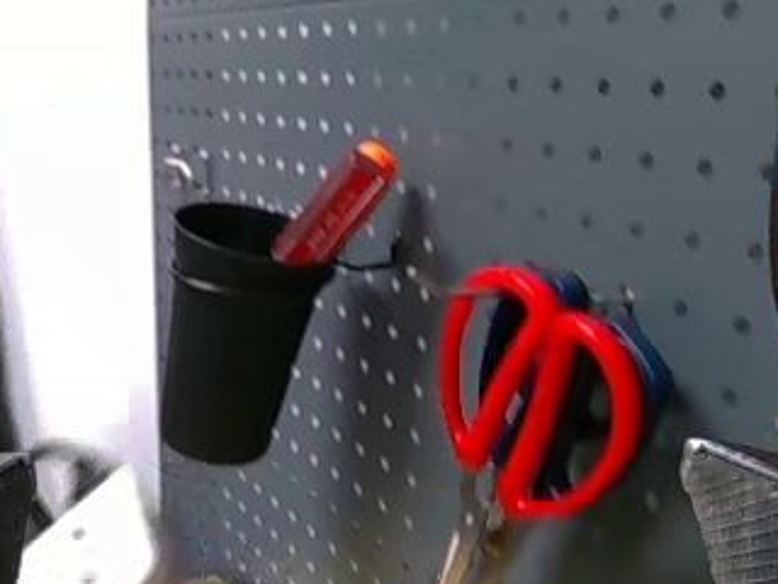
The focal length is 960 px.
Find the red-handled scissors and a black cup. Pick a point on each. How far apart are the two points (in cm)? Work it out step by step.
Red-handled scissors: at (553, 351), depth ≈ 31.3 cm
Black cup: at (244, 302), depth ≈ 43.5 cm
Gap in the image plane ≈ 10.8 cm
Depth gap = 43.5 - 31.3 = 12.2 cm
Straight-line distance = √(gap in the image plane² + depth gap²) = √(10.8² + 12.2²) = 16.3 cm
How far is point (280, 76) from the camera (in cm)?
54.6
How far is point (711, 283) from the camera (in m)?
0.318
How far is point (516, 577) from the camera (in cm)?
43.2
